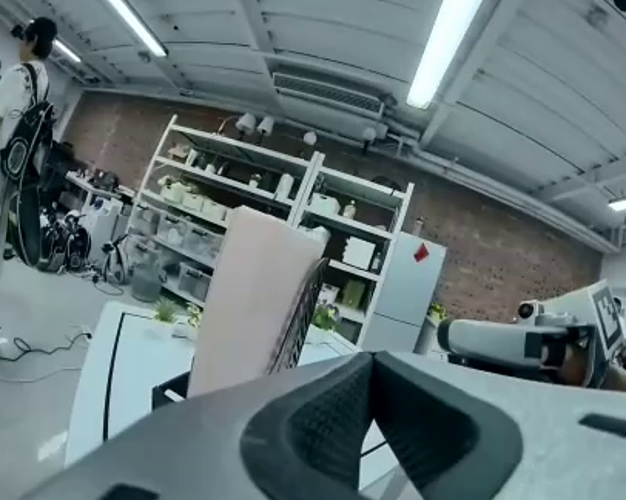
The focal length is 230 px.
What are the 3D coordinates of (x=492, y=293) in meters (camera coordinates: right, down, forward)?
(2.497, 0.668, 2.645)

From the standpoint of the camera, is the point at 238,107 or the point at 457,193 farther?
the point at 238,107

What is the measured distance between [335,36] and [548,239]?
158.57 inches

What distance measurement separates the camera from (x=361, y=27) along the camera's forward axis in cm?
150.5

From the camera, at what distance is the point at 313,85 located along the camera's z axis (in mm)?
2279

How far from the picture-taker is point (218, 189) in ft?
10.37

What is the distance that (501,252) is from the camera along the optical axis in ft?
8.61

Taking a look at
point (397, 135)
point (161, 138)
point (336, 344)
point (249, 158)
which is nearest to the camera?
point (336, 344)

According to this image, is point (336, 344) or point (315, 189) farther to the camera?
point (315, 189)

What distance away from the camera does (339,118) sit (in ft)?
8.64

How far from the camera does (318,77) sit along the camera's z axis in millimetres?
2244

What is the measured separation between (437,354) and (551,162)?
272.4cm

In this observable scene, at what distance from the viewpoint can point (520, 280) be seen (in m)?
2.55

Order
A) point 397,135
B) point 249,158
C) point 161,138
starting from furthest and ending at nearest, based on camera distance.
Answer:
point 161,138
point 249,158
point 397,135

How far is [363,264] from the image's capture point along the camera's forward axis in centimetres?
224.8

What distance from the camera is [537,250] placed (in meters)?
2.50

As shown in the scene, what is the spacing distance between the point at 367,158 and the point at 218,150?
2.07 m

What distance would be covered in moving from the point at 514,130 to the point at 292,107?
2.71 metres

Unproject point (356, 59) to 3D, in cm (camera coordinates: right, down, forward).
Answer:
(35.2, -192.7, 191.3)

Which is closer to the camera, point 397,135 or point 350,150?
point 397,135

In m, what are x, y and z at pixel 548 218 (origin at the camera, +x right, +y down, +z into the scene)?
(3.368, -0.440, 2.290)

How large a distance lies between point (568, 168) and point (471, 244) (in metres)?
1.65

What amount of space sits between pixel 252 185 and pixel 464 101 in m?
2.41
